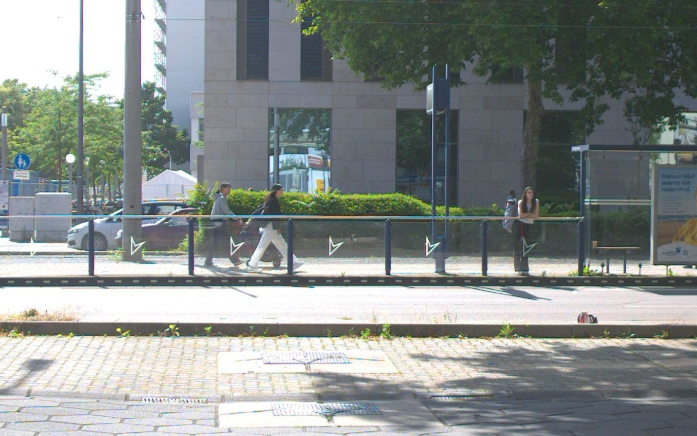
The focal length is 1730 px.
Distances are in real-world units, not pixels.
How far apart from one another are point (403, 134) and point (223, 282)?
3765 cm

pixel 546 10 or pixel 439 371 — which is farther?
pixel 546 10

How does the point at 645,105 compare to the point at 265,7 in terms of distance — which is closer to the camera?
the point at 645,105

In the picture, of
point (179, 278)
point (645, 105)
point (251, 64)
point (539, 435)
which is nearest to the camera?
point (539, 435)

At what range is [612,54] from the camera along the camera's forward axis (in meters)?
57.8

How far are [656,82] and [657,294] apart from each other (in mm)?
28812

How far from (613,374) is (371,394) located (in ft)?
7.84

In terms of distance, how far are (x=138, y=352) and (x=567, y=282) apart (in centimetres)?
1643

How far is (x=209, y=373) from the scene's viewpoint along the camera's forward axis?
49.2 ft

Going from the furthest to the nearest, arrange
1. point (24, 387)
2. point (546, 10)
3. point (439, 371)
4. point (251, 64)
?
point (251, 64), point (546, 10), point (439, 371), point (24, 387)

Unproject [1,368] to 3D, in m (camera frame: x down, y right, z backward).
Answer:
(1.28, -2.97, -14.80)

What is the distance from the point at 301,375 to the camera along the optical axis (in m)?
14.8

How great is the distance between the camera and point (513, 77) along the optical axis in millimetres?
55454

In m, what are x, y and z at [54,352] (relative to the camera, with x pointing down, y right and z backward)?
(1.24, -2.73, -16.06)

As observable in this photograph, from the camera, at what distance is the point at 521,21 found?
169ft

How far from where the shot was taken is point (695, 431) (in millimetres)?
11714

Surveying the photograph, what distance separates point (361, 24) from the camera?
5702 cm

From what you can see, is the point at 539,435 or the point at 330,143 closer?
the point at 539,435

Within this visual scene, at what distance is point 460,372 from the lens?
15.1 meters

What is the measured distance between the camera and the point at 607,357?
53.3 ft

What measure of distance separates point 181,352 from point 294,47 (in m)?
52.2

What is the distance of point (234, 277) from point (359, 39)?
28.4 m

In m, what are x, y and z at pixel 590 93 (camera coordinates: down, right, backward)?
(-4.12, 8.07, -57.96)
